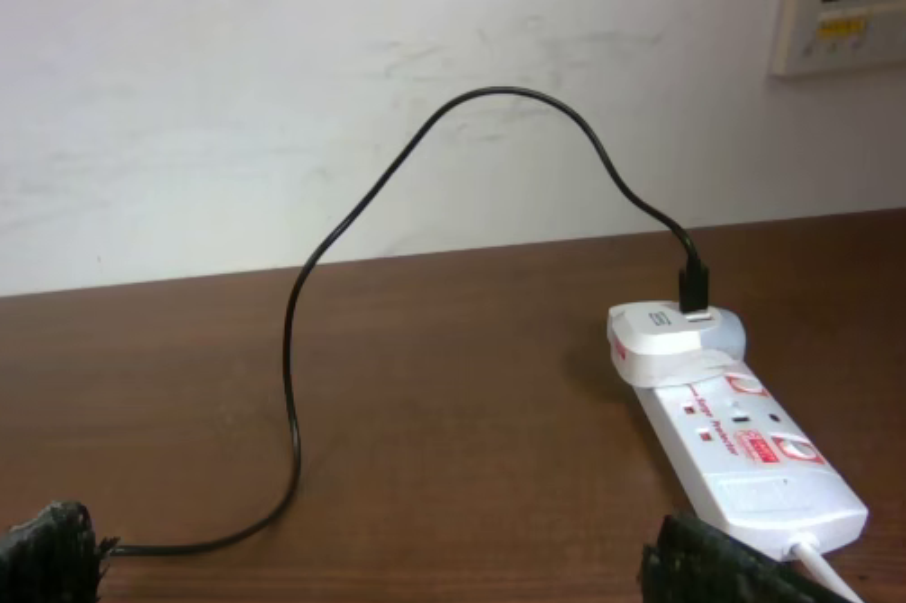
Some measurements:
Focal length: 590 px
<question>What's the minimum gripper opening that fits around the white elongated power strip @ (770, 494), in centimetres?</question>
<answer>10.5 cm.</answer>
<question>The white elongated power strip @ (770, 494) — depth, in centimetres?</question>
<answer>26.7 cm.</answer>
